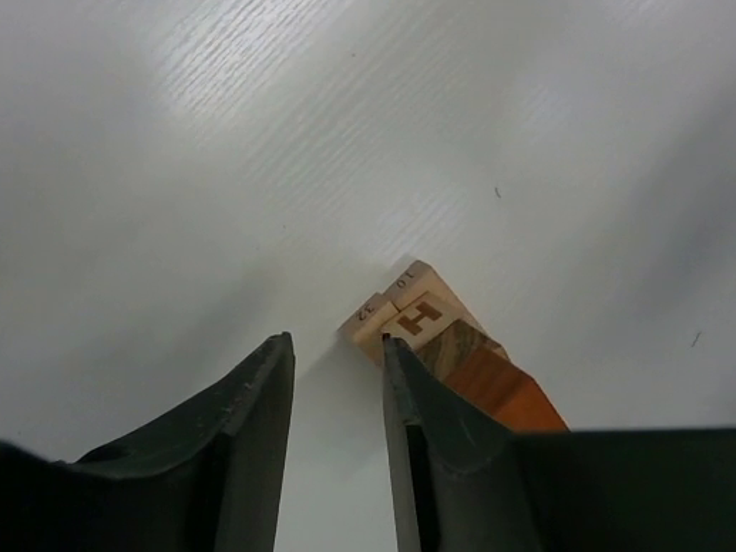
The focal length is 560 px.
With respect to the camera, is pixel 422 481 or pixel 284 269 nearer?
pixel 422 481

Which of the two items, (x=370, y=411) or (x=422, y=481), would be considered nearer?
(x=422, y=481)

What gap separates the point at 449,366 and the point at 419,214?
8.0 centimetres

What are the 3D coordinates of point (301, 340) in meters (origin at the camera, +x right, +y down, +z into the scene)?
(-0.031, 0.030, 0.255)

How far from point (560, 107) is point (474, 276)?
0.302 ft

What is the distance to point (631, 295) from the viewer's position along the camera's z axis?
0.327m

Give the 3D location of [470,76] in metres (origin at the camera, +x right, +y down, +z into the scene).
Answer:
(0.046, -0.089, 0.250)

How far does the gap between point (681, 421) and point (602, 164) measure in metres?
0.202

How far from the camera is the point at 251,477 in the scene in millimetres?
98

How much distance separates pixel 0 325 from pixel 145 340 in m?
0.052

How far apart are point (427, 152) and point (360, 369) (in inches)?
4.21

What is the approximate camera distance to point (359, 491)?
0.292 metres

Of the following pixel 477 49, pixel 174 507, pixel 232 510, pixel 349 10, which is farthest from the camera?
pixel 477 49

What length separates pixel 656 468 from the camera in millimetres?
33

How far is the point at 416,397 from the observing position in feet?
0.321

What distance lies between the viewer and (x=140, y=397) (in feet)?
0.768

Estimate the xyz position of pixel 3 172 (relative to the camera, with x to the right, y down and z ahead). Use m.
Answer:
(-0.129, -0.036, 0.193)

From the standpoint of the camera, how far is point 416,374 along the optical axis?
4.37 inches

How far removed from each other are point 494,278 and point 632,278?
0.096 metres

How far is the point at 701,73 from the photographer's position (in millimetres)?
299

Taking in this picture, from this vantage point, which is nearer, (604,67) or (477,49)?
(477,49)

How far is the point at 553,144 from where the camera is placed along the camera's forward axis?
27.7cm

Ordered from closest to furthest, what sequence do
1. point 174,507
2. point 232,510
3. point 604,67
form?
point 174,507, point 232,510, point 604,67
